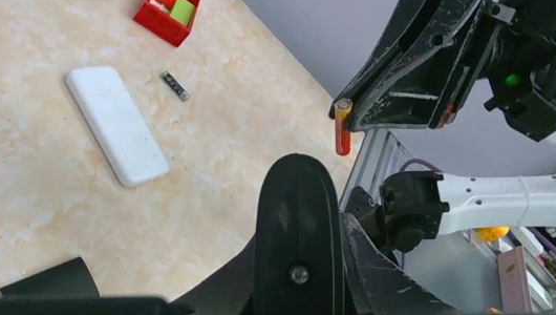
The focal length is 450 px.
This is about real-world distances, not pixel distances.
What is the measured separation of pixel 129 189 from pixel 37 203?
85 mm

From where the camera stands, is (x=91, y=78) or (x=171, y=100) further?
(x=171, y=100)

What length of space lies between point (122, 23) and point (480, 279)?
2.499 feet

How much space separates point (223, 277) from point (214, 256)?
15.89 inches

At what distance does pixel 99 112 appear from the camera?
1.520ft

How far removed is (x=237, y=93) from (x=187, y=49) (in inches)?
3.49

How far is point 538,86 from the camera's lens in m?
0.37

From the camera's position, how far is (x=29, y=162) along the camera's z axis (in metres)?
0.41

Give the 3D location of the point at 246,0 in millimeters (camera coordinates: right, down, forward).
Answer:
(-56, -282, 826)

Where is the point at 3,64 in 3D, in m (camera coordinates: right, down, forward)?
(-0.256, -0.087, 0.443)

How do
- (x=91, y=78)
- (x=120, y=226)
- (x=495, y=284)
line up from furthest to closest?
(x=495, y=284)
(x=91, y=78)
(x=120, y=226)

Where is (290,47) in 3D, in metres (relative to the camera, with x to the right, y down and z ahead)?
(0.024, -0.204, 0.849)

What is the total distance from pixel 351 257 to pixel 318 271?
4.2cm

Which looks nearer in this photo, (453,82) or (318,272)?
(318,272)

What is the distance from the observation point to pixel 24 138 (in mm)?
421

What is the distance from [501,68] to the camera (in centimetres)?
36.9

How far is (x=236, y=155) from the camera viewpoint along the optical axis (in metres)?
0.58

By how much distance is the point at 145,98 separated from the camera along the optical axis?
533mm

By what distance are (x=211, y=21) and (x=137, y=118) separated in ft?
0.85

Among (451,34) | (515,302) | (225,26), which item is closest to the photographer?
(451,34)

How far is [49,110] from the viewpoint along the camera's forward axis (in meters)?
0.45

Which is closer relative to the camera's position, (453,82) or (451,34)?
(451,34)

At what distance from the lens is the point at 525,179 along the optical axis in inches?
21.12
